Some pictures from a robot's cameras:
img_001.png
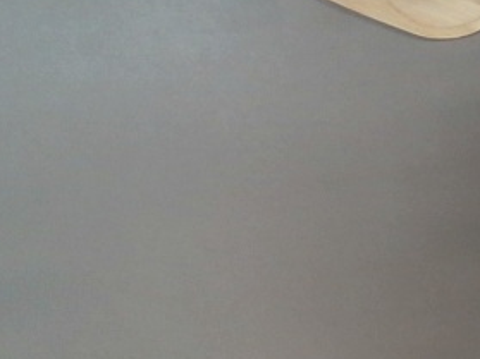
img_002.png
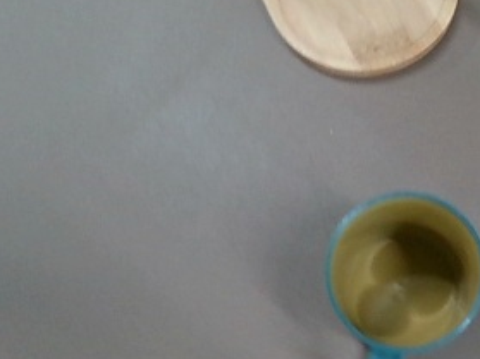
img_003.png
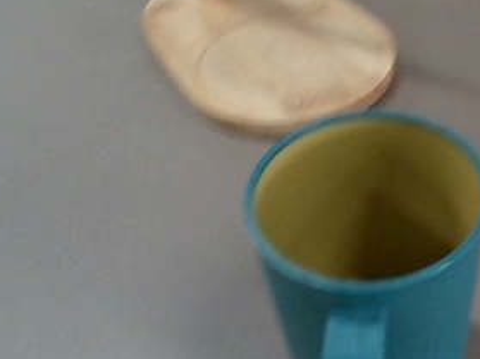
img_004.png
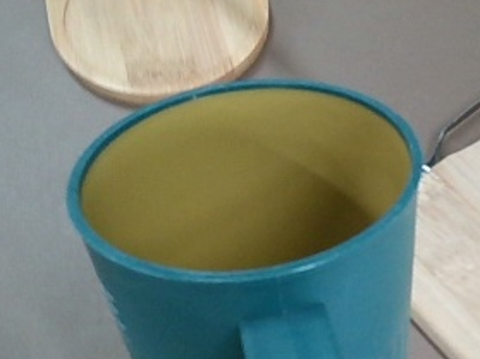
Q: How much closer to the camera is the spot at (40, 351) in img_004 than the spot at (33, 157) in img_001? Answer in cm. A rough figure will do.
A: 29 cm.
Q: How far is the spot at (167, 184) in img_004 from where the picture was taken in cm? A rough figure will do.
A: 19 cm.
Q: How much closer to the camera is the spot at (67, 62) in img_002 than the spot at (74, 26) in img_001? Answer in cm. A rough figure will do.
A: 10 cm.
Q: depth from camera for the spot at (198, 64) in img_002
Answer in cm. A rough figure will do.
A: 49 cm.
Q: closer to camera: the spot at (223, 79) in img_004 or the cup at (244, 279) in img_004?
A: The cup at (244, 279) in img_004.
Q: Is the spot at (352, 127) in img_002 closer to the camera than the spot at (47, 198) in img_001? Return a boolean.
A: True
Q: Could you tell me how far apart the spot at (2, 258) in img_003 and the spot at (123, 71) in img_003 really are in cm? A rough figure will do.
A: 17 cm.
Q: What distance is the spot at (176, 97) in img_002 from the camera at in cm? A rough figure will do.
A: 49 cm.
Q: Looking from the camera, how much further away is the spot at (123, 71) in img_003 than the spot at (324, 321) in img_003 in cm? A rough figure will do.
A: 27 cm.
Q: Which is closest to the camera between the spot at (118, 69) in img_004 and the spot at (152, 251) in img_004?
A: The spot at (152, 251) in img_004.
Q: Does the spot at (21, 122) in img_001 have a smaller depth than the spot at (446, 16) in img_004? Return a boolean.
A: False
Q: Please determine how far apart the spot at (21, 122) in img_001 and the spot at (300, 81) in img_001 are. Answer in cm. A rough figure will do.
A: 25 cm.
